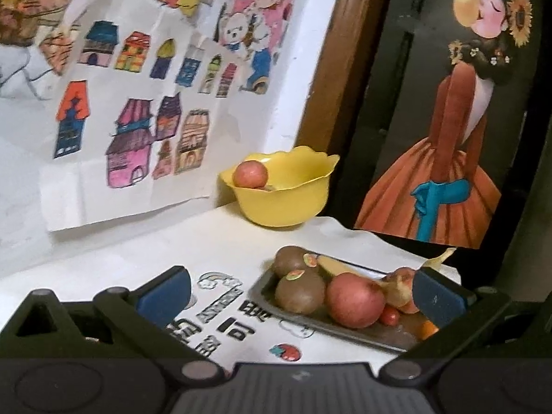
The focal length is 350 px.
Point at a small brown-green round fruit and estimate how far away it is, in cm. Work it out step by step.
Pixel: (299, 292)
Opposite edges: (275, 291), (324, 291)
Apparent size = 324 - 275 = 49 px
Actual size ≈ 5.7 cm
Depth = focal length * actual size / apparent size = 350 * 5.7 / 49 = 40.7 cm
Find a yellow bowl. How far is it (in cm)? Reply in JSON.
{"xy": [292, 193], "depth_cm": 57.6}
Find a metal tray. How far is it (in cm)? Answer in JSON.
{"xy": [393, 343], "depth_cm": 35.0}
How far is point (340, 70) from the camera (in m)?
0.771
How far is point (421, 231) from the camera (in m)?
1.165
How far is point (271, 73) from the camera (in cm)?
72.3
